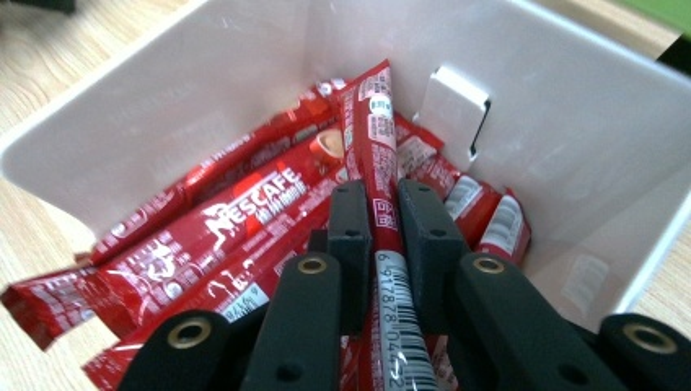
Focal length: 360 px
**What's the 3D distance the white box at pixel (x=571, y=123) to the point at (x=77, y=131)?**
14.8 cm

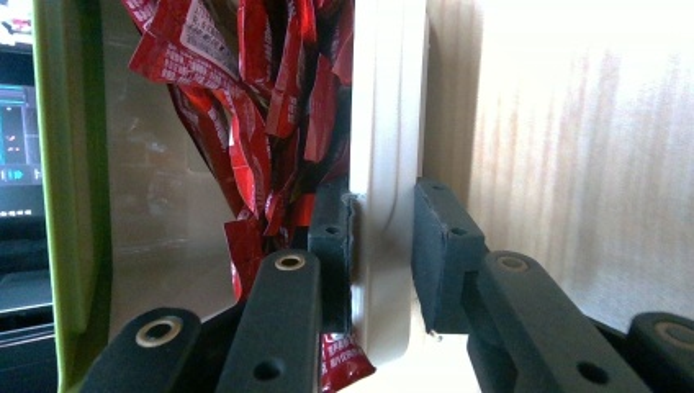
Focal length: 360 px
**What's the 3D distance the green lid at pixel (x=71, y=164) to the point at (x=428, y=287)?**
8.8 cm

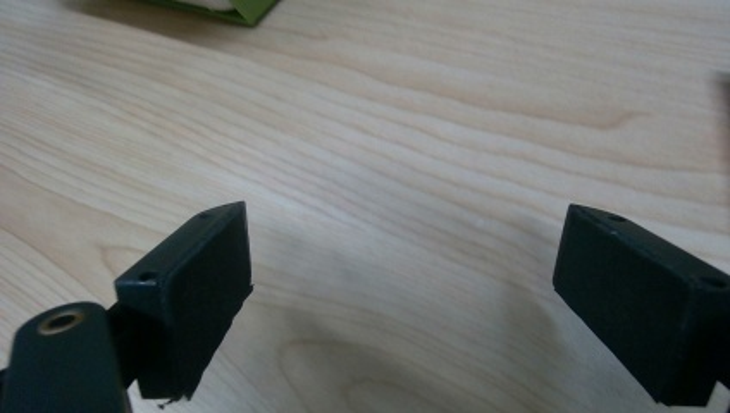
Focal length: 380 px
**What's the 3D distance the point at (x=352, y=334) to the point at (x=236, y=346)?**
3.4 cm

